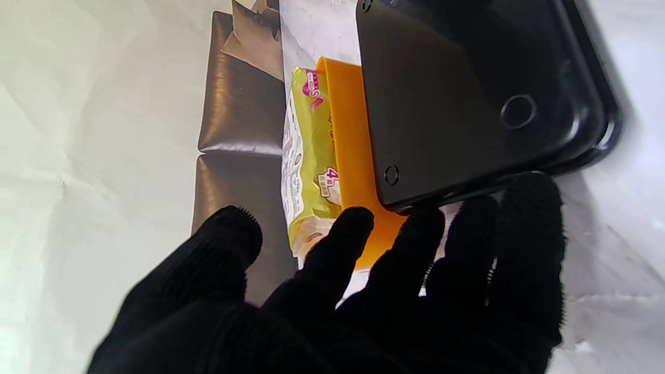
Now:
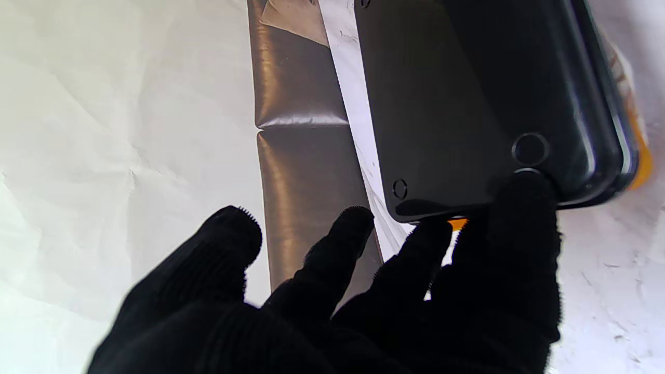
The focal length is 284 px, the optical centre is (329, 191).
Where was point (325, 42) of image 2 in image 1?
[281, 77]
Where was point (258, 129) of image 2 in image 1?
[200, 152]
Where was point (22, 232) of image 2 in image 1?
out of view
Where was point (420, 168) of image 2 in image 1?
moved
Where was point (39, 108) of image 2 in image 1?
out of view
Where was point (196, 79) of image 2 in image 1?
[145, 98]
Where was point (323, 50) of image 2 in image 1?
[278, 85]
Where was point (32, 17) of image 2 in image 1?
out of view
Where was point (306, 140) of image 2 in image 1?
[246, 168]
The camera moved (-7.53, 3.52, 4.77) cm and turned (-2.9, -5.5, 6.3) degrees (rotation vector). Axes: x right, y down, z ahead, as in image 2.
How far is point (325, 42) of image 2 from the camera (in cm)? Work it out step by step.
Same point in image 1: (281, 77)
Lens distortion: small
Without the rotation = (281, 77) rotated by (2.9, 5.5, -6.3) degrees = (295, 66)
Parallax in x = 295 - 325 = -30 px
Pixels from centre = 295 - 329 = -34 px
Depth = (focal length × move right - pixels from centre × move ahead) / parallax = (284 × (-7.53) - (-34) × 4.77) / (-30) = (-2138.52 - (-162.18)) / (-30) = -1976.34 / (-30) = 65.9 cm
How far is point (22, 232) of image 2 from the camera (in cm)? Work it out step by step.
Same point in image 1: out of view, so can't triangulate
Estimated depth ≈ 36.8 cm
